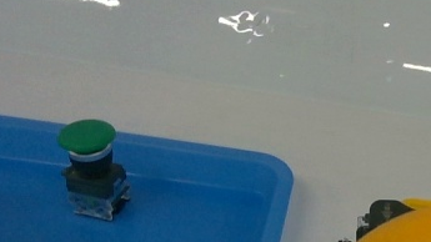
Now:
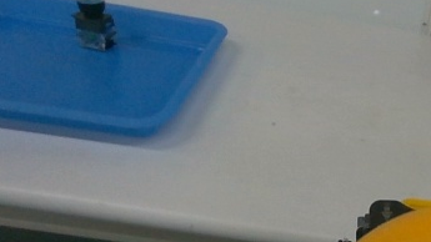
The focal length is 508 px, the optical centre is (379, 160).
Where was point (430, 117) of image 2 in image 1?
out of view
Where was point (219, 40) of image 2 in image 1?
[286, 193]
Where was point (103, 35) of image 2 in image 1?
[109, 200]
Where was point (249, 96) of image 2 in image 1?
out of view
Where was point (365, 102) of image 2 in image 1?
out of view
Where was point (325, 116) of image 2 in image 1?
out of view
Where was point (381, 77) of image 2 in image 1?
out of view
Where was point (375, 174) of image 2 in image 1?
out of view
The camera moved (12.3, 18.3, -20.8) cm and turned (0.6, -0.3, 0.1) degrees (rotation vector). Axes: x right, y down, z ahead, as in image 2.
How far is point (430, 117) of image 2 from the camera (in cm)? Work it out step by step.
In image 1: out of view, so can't triangulate
Depth ~ 63.0 cm
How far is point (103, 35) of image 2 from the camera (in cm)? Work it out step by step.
In image 1: (109, 200)
Lens distortion: small
Without the rotation = (109, 200) rotated by (-0.6, 0.3, -0.1) degrees = (112, 206)
Shift in y = 206 - 35 = 171 px
Pixels from centre = 206 - 160 = 46 px
Depth = (focal length * move down - pixels from centre * move ahead) / shift = (508 * 18.3 - 46 * (-20.8)) / 171 = (9296.4 - (-956.8)) / 171 = 10253.2 / 171 = 60.0 cm
